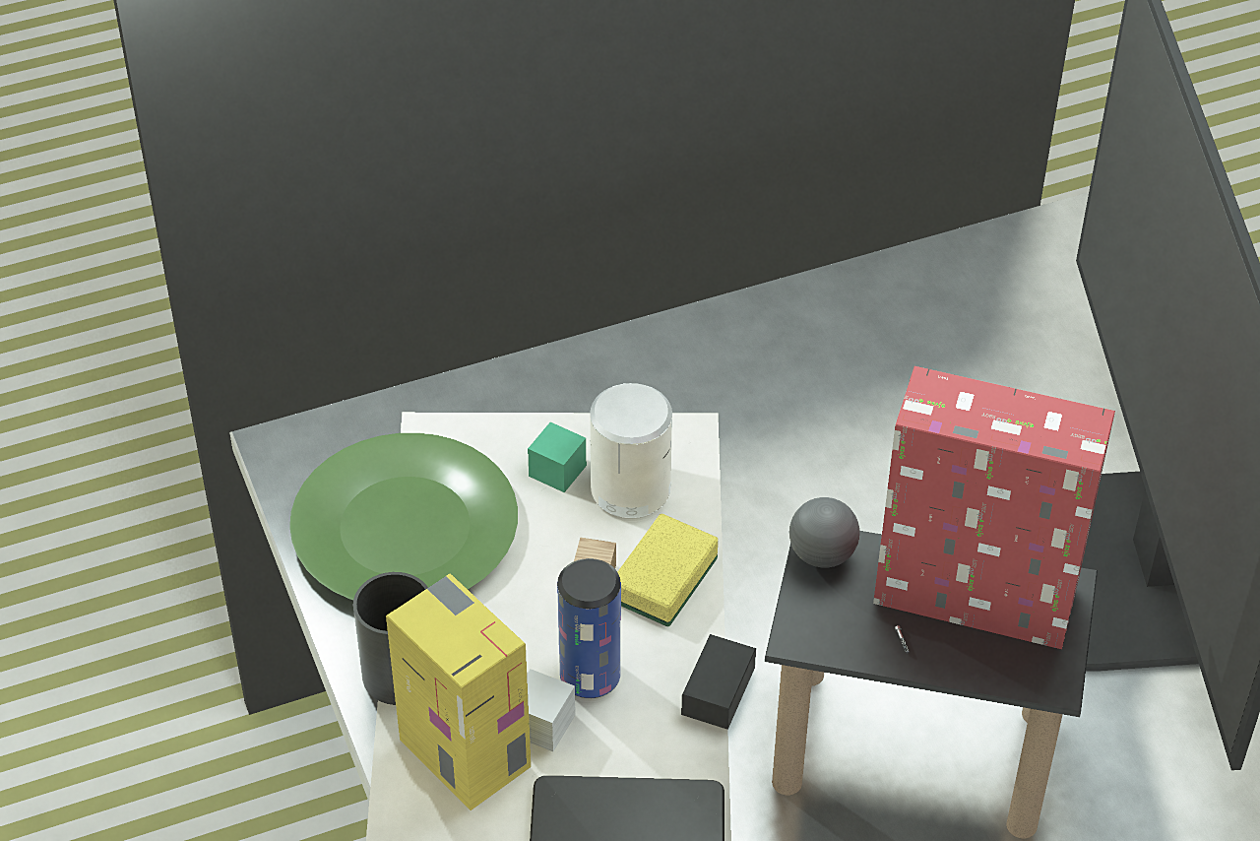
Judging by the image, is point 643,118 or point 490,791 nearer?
point 490,791

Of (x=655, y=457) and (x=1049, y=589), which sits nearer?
(x=1049, y=589)

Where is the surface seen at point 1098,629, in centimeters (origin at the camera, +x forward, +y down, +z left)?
(219.6, 18.4, -41.3)

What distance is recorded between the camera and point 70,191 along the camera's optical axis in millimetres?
3568

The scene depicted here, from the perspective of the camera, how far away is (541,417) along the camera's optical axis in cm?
237.7

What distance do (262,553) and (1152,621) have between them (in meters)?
1.03

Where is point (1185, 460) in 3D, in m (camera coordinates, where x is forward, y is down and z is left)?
(2.047, 0.033, -0.457)

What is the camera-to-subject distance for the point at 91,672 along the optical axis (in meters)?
2.99

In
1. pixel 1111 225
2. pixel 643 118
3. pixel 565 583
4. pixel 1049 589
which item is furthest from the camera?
pixel 643 118

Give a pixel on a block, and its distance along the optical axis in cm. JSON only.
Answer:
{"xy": [557, 457], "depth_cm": 229.0}

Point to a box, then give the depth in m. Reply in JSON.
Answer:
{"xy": [989, 505], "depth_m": 1.864}

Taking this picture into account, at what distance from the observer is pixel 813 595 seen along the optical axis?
199.5cm

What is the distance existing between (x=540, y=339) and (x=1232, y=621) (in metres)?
0.96

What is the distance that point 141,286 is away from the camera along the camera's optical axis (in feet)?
11.28

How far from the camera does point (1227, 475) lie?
193.7 centimetres

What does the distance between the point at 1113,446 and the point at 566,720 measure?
1.993 feet

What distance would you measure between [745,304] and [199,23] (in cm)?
61.2

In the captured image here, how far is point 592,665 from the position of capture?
2.12 metres

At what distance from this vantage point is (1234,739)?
6.435 feet
